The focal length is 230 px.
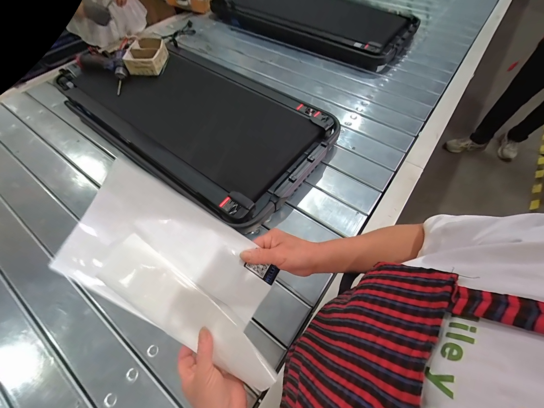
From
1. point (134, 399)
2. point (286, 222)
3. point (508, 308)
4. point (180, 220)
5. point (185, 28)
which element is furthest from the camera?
point (185, 28)

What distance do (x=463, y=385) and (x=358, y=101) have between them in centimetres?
104.7

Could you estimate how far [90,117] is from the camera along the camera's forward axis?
85.5 centimetres

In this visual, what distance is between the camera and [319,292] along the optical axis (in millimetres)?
540

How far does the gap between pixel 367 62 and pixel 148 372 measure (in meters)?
1.36

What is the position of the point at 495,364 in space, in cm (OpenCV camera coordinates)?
(13.6, 9.7, 14.0)

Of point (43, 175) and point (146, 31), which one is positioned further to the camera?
point (146, 31)

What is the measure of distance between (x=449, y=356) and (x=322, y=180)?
602 millimetres

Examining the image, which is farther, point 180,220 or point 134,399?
point 134,399

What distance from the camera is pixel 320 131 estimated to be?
0.76m

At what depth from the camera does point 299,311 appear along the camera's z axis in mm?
531

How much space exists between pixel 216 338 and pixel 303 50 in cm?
135.3

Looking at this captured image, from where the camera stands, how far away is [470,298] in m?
0.17

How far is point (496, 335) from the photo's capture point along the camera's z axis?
0.15 metres

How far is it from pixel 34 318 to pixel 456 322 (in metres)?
0.81

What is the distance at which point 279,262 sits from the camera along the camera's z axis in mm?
315

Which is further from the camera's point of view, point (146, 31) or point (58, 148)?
point (146, 31)

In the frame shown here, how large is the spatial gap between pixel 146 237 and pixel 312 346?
263 millimetres

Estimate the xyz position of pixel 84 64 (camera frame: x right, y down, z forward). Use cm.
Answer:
(-77.8, -58.0, 95.7)

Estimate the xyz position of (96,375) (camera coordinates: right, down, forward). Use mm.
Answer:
(-365, 355, 478)

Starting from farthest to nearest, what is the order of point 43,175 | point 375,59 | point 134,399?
1. point 375,59
2. point 43,175
3. point 134,399

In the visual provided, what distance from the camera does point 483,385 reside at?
0.446ft

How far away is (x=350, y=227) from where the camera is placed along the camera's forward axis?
64.3cm
